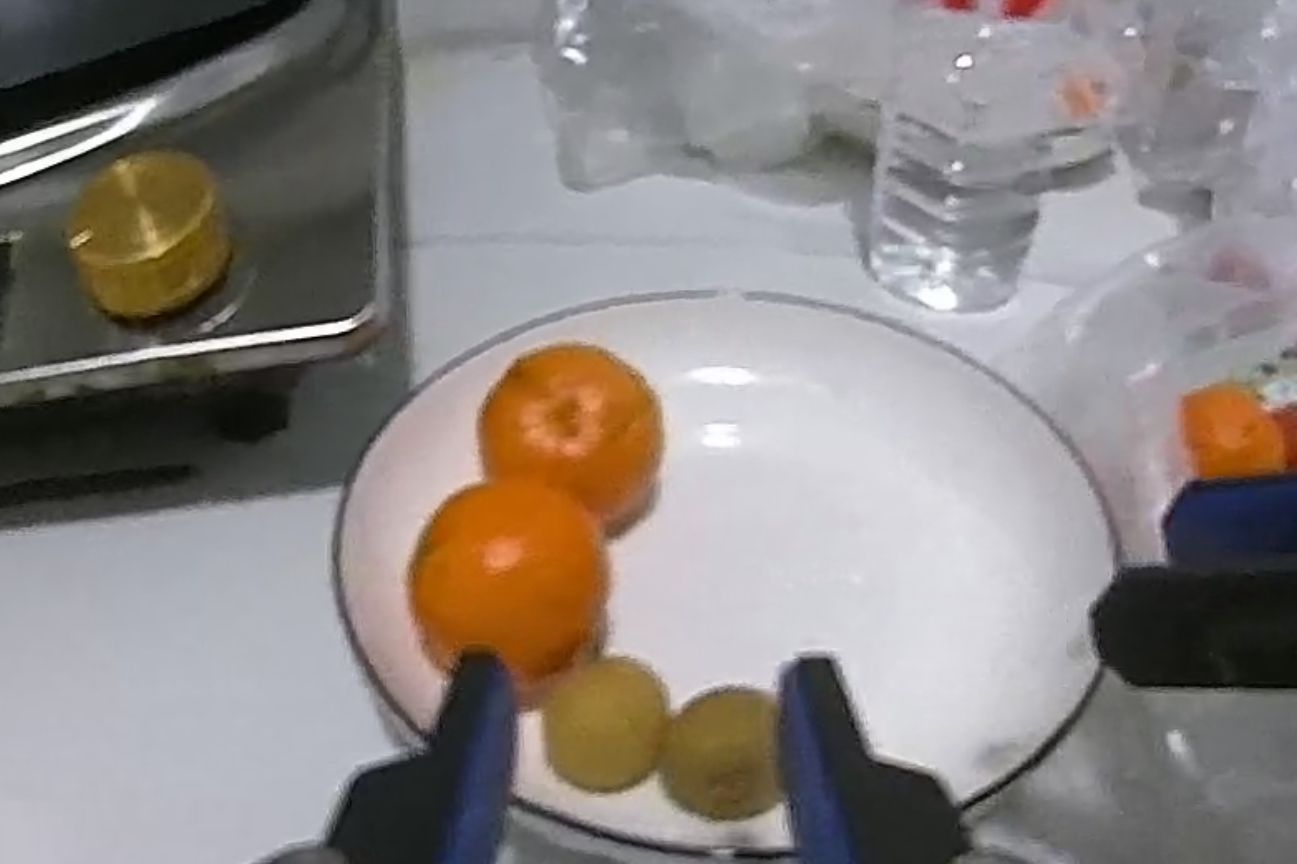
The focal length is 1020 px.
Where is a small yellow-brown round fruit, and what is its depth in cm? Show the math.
Location: (611, 712)
Opposite edges: (598, 662), (616, 792)
Size in the image = sqrt((616 - 598)^2 + (792 - 662)^2) = 131 px
True size: about 2.5 cm
Distance = focal length * true size / size in the image = 1020 * 2.5 / 131 = 19.5 cm
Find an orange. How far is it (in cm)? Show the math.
Location: (510, 563)
Opposite edges: (413, 556), (605, 602)
Size in the image = sqrt((605 - 413)^2 + (602 - 556)^2) = 197 px
True size: about 3.9 cm
Distance = focal length * true size / size in the image = 1020 * 3.9 / 197 = 20.2 cm
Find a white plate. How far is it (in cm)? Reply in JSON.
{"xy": [869, 503], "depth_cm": 26.1}
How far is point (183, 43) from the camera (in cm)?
32.7
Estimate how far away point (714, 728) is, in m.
0.180
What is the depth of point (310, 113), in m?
0.293
